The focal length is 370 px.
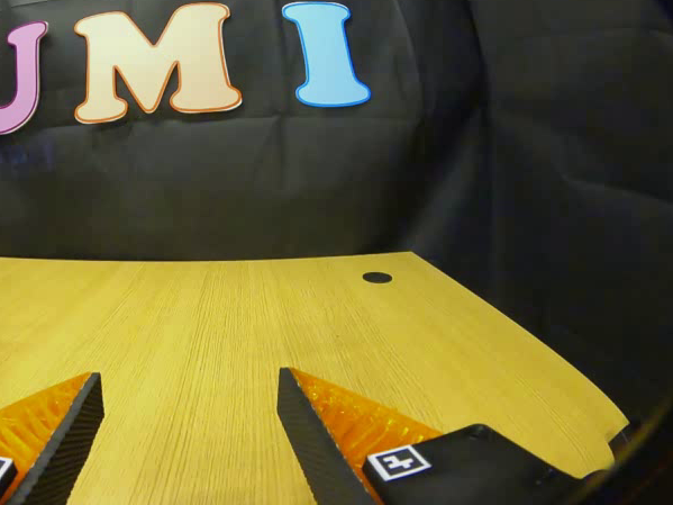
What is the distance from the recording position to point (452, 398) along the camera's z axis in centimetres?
31.8

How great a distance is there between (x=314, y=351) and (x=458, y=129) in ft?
2.275

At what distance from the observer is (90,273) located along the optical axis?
56.4 cm

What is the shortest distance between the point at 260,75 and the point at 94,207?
48.9 centimetres

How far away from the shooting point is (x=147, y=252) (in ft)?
2.285

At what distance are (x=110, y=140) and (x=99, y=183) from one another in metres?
0.113

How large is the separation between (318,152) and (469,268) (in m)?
0.507

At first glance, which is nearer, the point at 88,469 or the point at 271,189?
the point at 88,469

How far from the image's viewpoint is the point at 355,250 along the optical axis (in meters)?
0.821

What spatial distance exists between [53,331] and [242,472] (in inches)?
13.10

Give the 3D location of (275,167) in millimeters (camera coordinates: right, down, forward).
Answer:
(-121, -200, 718)

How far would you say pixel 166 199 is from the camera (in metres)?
0.674

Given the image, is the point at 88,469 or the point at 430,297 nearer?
the point at 88,469

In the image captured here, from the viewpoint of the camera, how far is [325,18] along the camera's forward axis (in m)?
0.659

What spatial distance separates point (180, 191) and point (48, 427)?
681 millimetres

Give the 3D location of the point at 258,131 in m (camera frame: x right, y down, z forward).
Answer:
(-0.148, -0.282, 0.687)

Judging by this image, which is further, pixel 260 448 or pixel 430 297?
pixel 430 297

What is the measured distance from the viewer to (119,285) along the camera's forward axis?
20.72 inches

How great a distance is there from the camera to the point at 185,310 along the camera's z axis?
1.545 feet

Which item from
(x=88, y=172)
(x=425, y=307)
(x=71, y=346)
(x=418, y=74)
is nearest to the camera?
(x=71, y=346)

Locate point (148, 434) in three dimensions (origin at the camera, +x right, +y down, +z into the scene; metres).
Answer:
(-0.133, 0.176, 0.230)

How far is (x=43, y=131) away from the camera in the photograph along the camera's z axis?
541 millimetres

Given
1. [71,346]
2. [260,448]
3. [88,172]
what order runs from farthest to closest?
[88,172] → [71,346] → [260,448]
